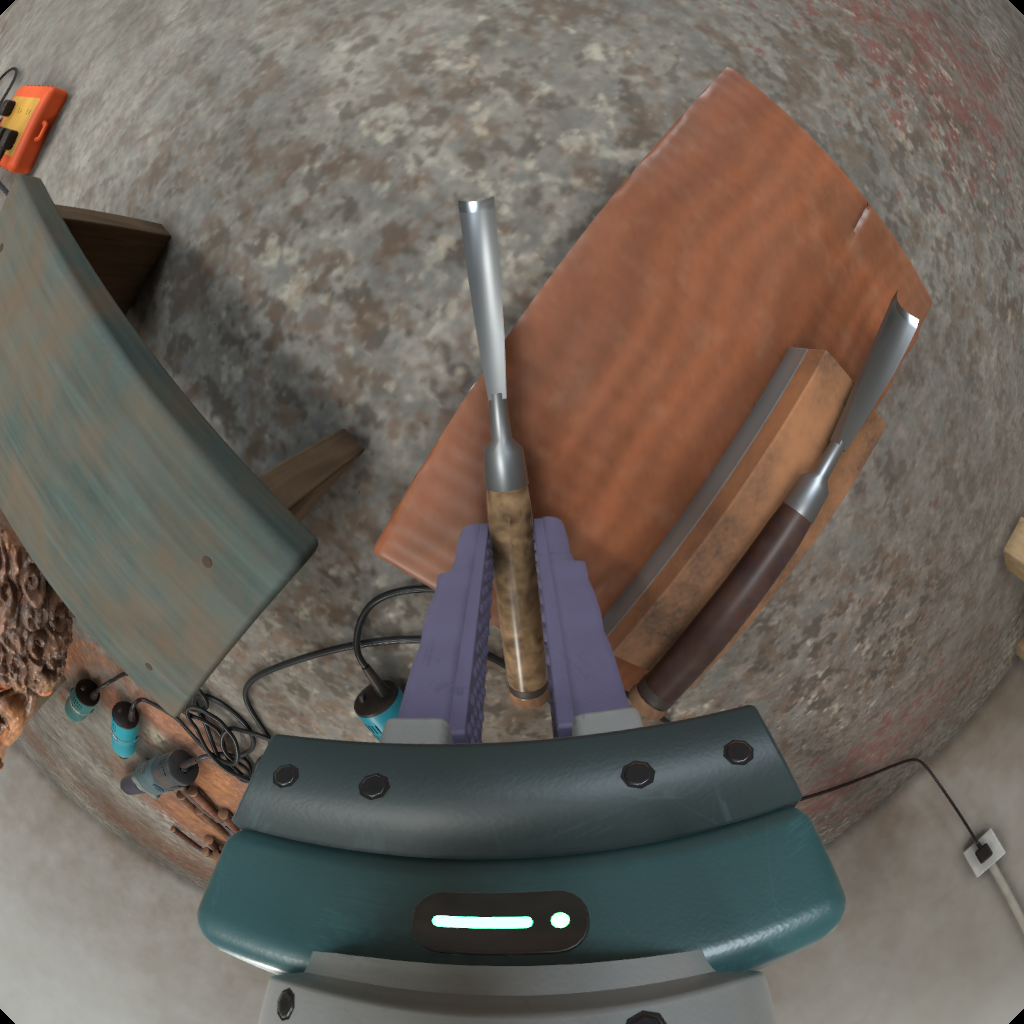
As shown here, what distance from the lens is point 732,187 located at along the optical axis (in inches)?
4.81

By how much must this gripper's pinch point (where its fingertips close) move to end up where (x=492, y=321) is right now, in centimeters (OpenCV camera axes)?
(-0.7, -7.4, -3.4)

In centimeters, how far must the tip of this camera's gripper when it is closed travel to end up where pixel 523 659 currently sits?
5.0

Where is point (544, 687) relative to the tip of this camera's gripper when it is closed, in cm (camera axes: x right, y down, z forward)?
(1.4, 6.6, 1.1)

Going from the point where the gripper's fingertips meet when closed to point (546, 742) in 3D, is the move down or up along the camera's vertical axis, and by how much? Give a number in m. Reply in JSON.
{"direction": "down", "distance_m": 0.023}

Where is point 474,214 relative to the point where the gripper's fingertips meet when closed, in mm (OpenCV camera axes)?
(-13, -111, -47)

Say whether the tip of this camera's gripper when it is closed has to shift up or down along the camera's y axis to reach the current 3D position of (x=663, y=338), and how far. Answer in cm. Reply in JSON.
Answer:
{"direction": "up", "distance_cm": 7.7}

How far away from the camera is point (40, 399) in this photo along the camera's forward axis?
126 mm

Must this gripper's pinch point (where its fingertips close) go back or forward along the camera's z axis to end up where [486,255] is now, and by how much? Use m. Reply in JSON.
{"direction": "back", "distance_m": 0.042}

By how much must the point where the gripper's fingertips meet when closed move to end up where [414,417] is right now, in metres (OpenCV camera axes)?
(-0.070, -0.078, 0.129)

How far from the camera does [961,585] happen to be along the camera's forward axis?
36.9cm

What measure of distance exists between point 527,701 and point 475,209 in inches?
7.71

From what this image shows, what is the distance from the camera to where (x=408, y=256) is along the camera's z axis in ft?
0.833

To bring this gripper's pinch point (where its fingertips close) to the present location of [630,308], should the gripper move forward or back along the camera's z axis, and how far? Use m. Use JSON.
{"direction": "back", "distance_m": 0.024}

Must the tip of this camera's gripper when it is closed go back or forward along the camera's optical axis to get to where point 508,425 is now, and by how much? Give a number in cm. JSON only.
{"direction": "back", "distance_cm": 2.3}

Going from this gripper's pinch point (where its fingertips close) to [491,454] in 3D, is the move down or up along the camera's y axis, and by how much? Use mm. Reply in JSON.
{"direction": "up", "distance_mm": 30}

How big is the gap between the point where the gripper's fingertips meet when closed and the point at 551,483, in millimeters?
27

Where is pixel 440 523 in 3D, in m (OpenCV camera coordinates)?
(-0.029, 0.005, 0.175)
